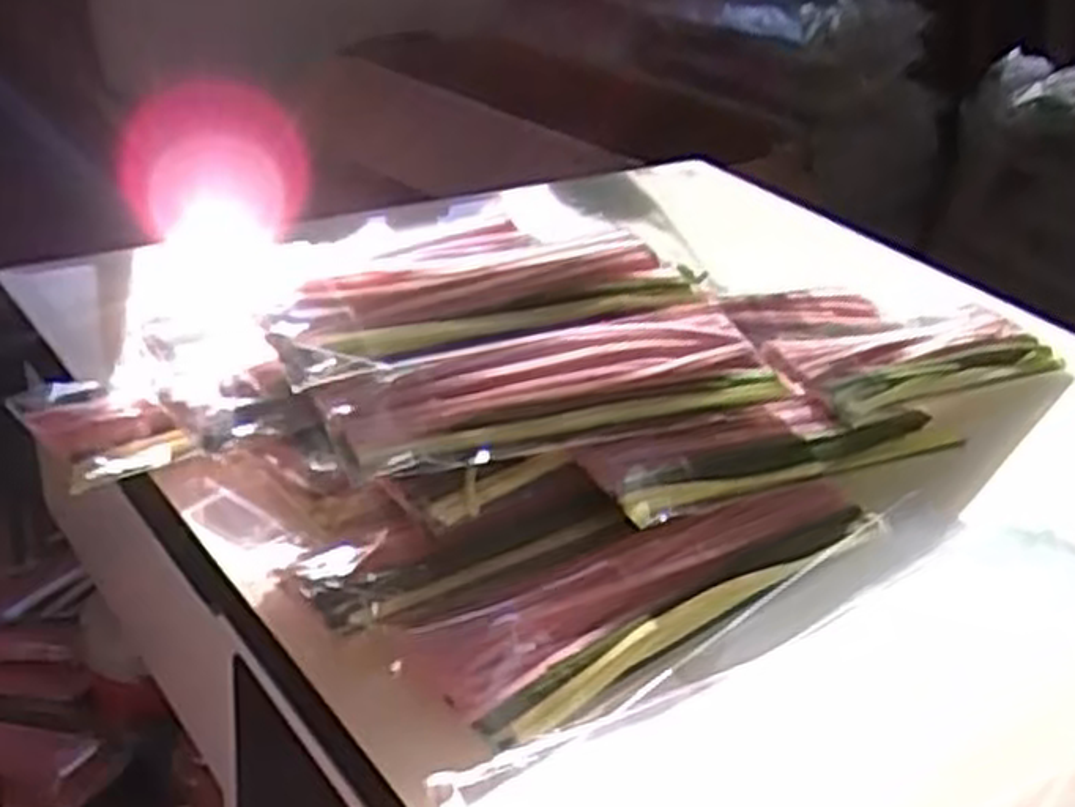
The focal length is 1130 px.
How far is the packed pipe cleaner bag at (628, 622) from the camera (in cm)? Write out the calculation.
Opposite edges: (433, 692), (862, 510)
True size ≈ 24.8 cm
Size in pixels = sqrt((862 - 433)^2 + (692 - 510)^2) = 466 px
Distance = focal length * true size / size in pixels = 1130 * 24.8 / 466 = 60.1 cm
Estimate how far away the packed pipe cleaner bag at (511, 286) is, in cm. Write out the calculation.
Opposite edges: (269, 332), (682, 266)
True size ≈ 25.7 cm
Size in pixels = sqrt((682 - 269)^2 + (332 - 266)^2) = 418 px
Distance = focal length * true size / size in pixels = 1130 * 25.7 / 418 = 69.5 cm
